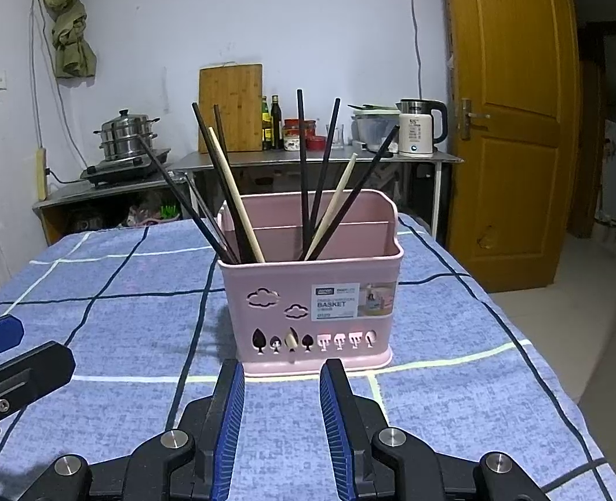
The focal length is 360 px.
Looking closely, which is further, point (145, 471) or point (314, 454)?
point (314, 454)

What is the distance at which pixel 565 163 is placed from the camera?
1505mm

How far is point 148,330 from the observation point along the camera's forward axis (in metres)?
0.363

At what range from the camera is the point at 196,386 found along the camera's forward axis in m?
0.285

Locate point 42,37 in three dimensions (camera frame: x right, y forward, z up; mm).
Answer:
(-1226, 1127, 1078)

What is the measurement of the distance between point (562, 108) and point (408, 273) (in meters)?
1.688

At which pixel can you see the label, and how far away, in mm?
(350, 302), 283 mm

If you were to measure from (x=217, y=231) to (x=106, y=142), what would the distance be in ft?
4.570

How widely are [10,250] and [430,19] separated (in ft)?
7.346

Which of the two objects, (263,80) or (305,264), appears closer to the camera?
(305,264)

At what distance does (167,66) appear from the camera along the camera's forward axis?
4.983 feet

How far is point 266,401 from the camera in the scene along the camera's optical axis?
10.68 inches

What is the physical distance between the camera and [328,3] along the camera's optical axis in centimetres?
146.8

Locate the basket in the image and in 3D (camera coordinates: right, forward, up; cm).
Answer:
(310, 309), at (0.3, 28.4, -4.7)

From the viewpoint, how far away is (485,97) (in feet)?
4.433

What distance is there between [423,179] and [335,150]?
48.3 centimetres

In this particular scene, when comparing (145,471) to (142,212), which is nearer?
(145,471)

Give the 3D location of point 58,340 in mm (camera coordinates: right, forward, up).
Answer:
(-294, 337, -101)

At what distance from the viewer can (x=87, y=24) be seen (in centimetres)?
133.8
